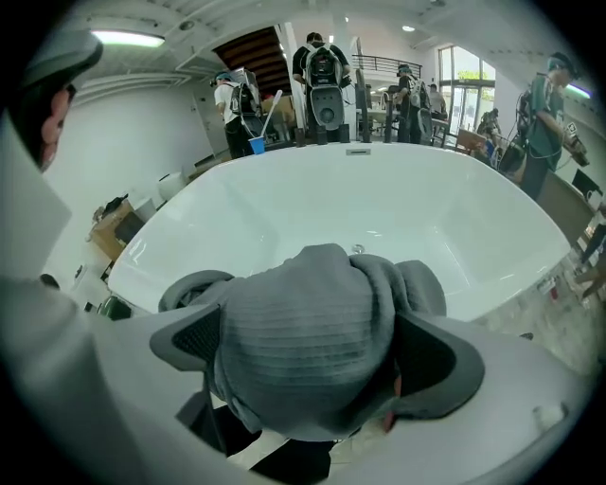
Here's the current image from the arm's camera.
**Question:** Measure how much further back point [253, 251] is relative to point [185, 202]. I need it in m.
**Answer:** 0.271 m

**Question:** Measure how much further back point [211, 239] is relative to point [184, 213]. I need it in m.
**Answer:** 0.093 m

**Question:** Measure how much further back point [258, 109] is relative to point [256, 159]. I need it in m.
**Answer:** 1.313 m

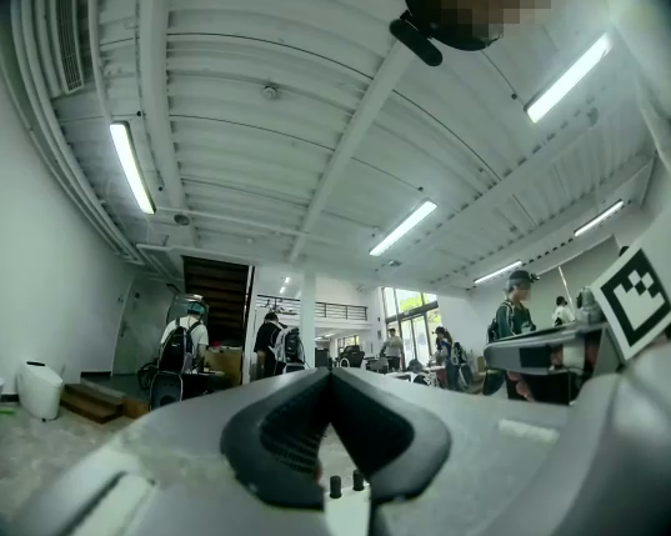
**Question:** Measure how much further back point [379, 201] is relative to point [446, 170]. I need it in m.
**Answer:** 0.444 m

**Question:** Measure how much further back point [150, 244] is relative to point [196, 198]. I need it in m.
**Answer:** 0.406 m

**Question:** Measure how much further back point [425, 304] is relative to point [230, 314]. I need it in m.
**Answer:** 1.456 m

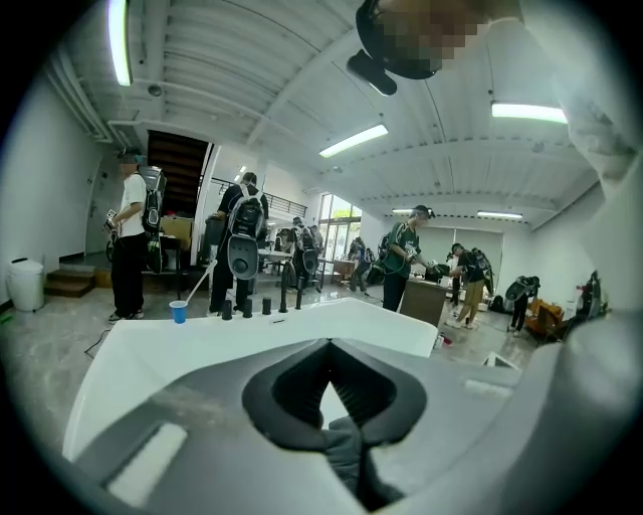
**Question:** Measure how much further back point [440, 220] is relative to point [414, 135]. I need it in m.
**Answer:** 2.446 m

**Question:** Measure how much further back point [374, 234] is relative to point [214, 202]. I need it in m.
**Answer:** 2.090 m

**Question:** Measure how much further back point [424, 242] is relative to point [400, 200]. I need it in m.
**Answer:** 0.696 m

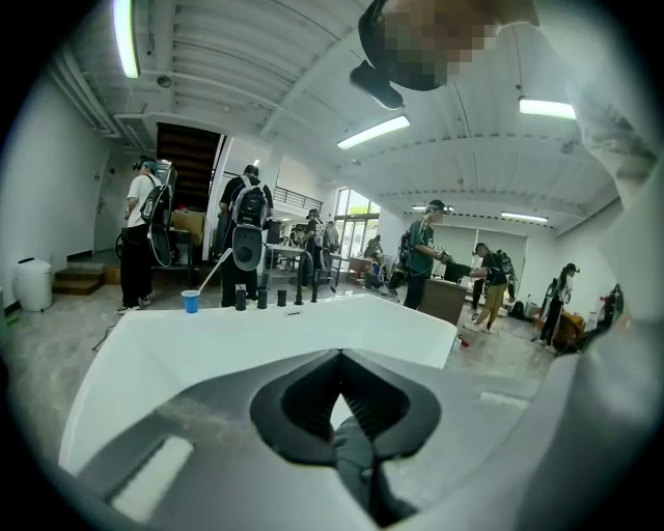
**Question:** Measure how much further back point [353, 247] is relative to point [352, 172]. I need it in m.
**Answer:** 2.148 m

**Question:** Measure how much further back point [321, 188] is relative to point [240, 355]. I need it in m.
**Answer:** 4.608 m

